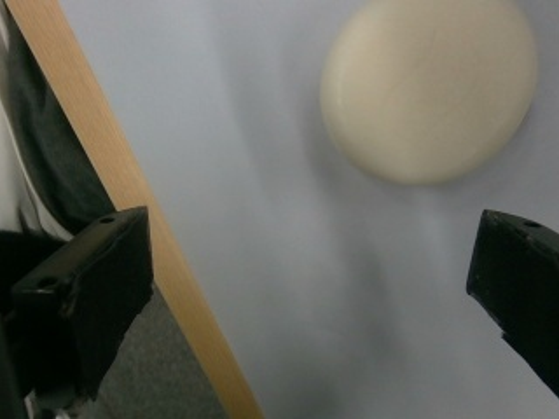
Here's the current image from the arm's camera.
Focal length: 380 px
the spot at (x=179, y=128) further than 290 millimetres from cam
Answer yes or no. no
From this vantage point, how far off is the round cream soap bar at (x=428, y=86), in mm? 115 millimetres
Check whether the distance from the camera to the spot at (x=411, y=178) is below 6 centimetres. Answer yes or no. no
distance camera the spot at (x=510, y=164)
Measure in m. 0.156 metres
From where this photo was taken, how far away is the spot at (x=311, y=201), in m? 0.168 metres
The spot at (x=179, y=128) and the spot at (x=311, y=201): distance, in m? 0.066 metres
